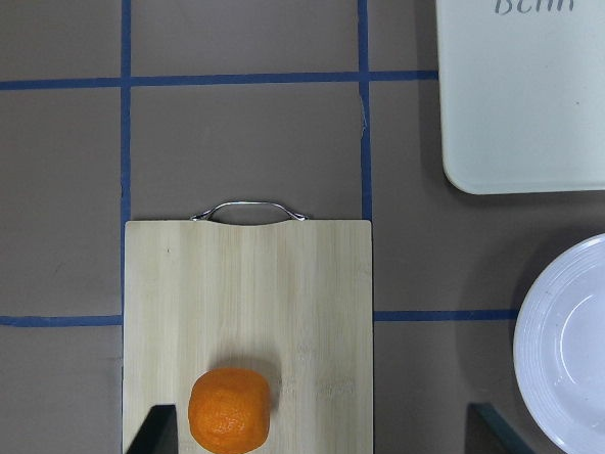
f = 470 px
finger-to-orange at [229, 409] gap ... 24.9 cm
